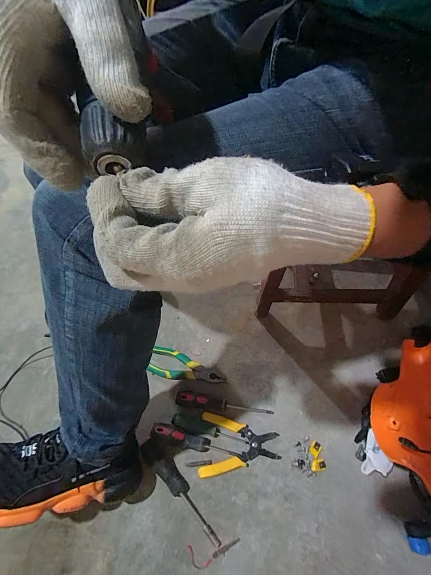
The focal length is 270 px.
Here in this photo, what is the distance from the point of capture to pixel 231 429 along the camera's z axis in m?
0.54

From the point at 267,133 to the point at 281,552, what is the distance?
629 millimetres

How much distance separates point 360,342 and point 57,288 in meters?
0.66

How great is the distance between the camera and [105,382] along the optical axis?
311 mm

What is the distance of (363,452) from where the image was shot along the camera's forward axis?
20.83 inches

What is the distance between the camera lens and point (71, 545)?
452 mm

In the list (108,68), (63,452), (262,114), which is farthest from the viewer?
(63,452)

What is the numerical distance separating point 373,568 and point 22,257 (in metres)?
1.06

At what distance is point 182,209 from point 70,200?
0.423ft

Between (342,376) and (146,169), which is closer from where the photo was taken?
(146,169)

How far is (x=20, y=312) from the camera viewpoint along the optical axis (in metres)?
0.68

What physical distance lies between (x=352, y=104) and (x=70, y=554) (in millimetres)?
723

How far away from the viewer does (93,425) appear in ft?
1.19

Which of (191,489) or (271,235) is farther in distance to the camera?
(191,489)

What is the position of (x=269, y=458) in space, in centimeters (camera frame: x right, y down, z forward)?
(10.5, 33.2, 52.3)

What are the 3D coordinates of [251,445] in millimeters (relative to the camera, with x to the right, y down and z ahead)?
(71, 311, 529)

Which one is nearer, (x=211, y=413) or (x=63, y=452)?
(x=63, y=452)

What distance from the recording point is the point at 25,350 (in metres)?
0.63

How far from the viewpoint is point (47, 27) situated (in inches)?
5.60

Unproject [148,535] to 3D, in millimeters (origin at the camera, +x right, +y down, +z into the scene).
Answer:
(-115, 425, 461)

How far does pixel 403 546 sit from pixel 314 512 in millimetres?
152

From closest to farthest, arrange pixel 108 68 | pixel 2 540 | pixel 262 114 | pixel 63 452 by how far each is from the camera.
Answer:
pixel 108 68 → pixel 262 114 → pixel 63 452 → pixel 2 540

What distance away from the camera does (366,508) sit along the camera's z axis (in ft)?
1.62
